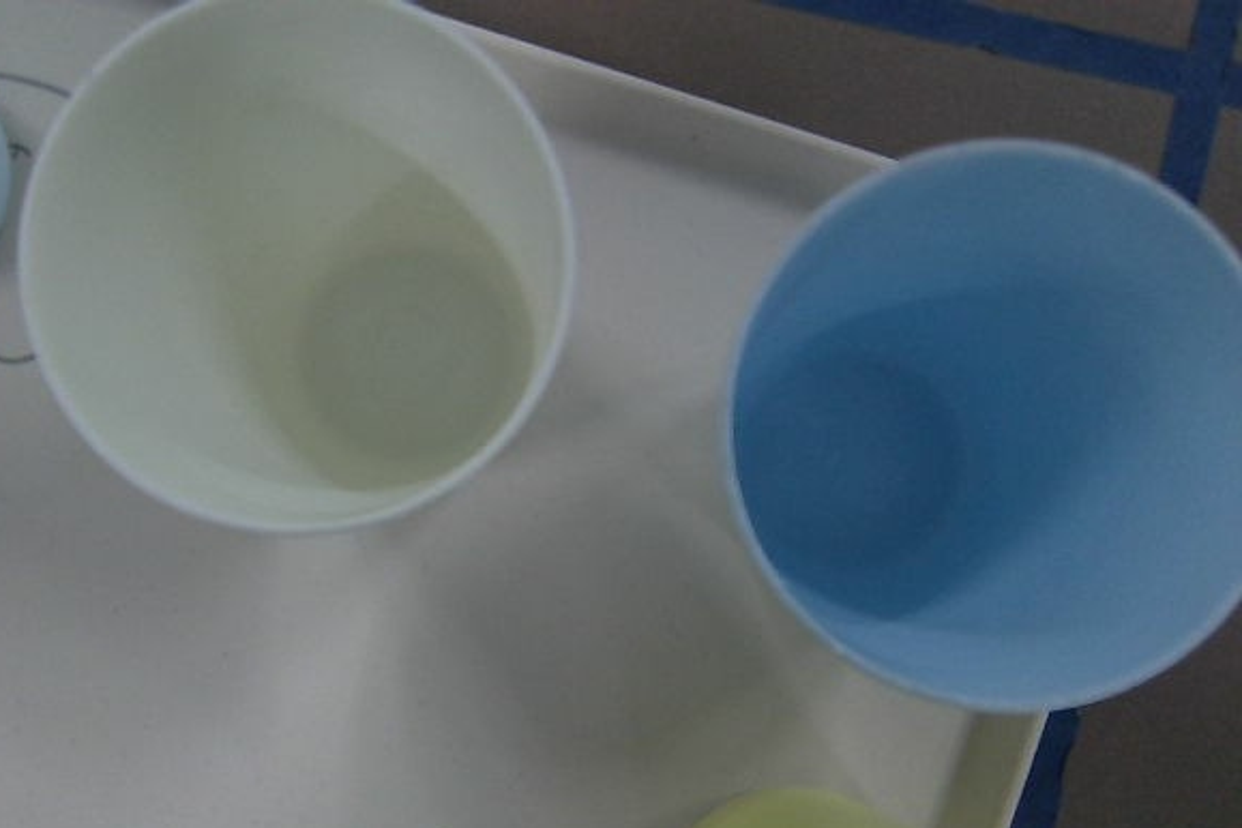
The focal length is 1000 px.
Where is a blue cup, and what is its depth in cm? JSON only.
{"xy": [987, 412], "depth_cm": 19.4}
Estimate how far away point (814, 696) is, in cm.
21.2
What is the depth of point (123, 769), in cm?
22.0
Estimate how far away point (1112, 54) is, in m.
0.215
